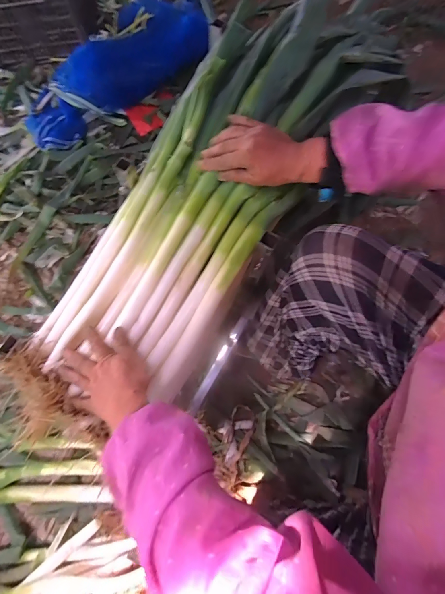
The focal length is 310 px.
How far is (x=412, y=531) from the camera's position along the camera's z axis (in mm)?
245

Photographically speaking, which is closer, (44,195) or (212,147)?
(212,147)

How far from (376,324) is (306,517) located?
0.258 m

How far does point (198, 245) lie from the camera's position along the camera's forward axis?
465 millimetres

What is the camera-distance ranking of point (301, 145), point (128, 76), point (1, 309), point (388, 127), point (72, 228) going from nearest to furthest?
1. point (388, 127)
2. point (301, 145)
3. point (1, 309)
4. point (72, 228)
5. point (128, 76)

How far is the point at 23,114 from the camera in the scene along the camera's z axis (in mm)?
1010

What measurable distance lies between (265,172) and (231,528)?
38.3 centimetres

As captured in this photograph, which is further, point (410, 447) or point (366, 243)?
point (366, 243)

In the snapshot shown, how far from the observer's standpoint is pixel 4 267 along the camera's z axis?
2.796ft

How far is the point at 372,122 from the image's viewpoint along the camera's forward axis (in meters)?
0.347

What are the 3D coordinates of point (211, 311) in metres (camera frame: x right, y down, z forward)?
(-0.020, 0.013, 0.457)

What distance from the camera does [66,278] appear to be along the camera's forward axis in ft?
2.761

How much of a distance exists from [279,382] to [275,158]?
0.572 metres

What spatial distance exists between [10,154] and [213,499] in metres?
1.182

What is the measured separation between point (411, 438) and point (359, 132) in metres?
0.313

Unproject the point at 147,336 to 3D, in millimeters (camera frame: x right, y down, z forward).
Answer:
(-118, 52, 470)

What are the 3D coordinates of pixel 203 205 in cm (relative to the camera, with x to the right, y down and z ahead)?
(-3.3, -14.7, 45.5)

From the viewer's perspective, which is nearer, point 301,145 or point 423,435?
point 423,435

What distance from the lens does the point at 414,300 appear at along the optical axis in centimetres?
40.6

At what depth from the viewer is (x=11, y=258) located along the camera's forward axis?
0.856m

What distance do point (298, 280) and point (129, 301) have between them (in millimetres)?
260

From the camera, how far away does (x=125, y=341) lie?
1.518ft

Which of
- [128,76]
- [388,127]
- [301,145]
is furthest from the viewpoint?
[128,76]
